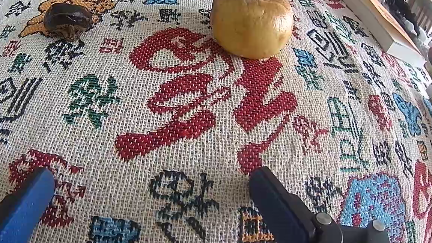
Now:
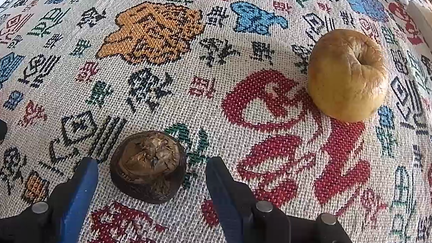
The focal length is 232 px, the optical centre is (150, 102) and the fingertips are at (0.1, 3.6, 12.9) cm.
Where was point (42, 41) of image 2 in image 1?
out of view
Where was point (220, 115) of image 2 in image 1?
[128, 64]
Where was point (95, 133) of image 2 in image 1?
[14, 94]
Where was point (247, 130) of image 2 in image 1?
[155, 73]
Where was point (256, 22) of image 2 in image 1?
out of view
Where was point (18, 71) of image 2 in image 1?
out of view
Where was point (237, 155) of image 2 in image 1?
[146, 93]
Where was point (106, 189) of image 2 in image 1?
[23, 140]
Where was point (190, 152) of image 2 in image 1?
[100, 95]
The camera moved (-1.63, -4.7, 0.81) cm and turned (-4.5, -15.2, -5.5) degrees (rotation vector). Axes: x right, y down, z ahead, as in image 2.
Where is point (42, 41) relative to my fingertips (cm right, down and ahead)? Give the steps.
Match in image 1: out of view, so can't triangulate
Depth ≈ 23.5 cm
Right of the camera ≈ -12.2 cm
Down from the camera ≈ -6.9 cm
Offset = (right, down, depth) − fingertips = (-12.2, -6.9, 23.5) − (0.1, 3.6, 12.9) = (-12.3, -10.5, 10.6) cm
Between the fingers? no
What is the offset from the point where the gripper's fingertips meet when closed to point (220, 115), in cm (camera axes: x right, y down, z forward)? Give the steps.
Match in image 1: (128, 64)
Lens distortion: small
Corrected for the turn = (128, 64) rotated by (4.5, 15.2, 5.5) degrees = (195, 45)
Disparity in y = 45 − 115 = -70 px
Pixels from centre = 45 − 102 = -57 px
Depth = (focal length × move down − pixels from centre × move ahead) ÷ disparity = (232 × (-4.7) − (-57) × 0.81) ÷ (-70) = (-1090.4 − (-46.17)) ÷ (-70) = -1044.23 ÷ (-70) = 14.9 cm
Right of the camera ≈ 4.7 cm
Down from the camera ≈ 0.9 cm
Offset = (right, down, depth) − fingertips = (4.7, 0.9, 14.9) − (0.1, 3.6, 12.9) = (4.6, -2.7, 2.0) cm
Between the fingers? no
